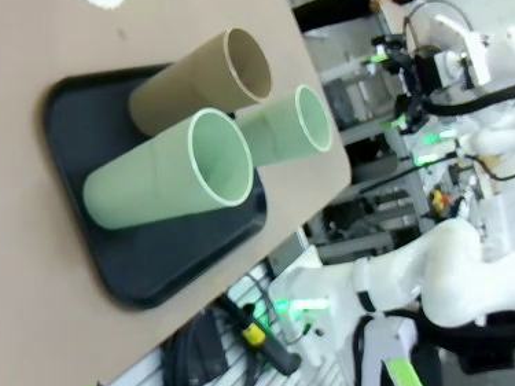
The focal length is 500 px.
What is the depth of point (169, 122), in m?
0.567
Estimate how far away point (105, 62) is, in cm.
57.2
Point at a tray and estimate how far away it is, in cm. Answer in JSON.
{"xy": [146, 263], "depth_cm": 54.8}
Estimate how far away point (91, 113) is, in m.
0.538
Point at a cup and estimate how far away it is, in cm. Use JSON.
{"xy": [225, 74], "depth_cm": 49.5}
